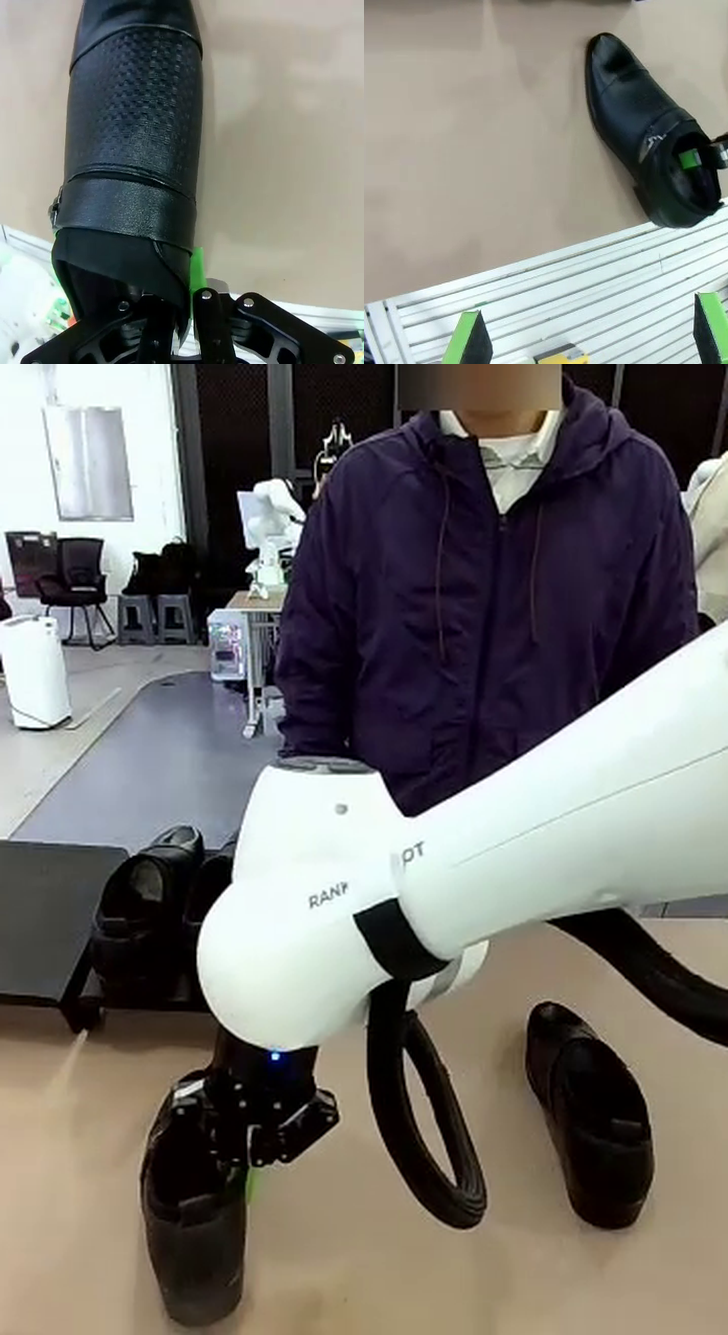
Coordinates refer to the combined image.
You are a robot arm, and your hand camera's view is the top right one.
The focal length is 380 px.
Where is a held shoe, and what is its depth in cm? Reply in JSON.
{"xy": [640, 119], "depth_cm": 43.8}
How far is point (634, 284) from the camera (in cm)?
68.3
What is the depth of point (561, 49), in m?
0.45
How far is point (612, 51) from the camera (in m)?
0.46
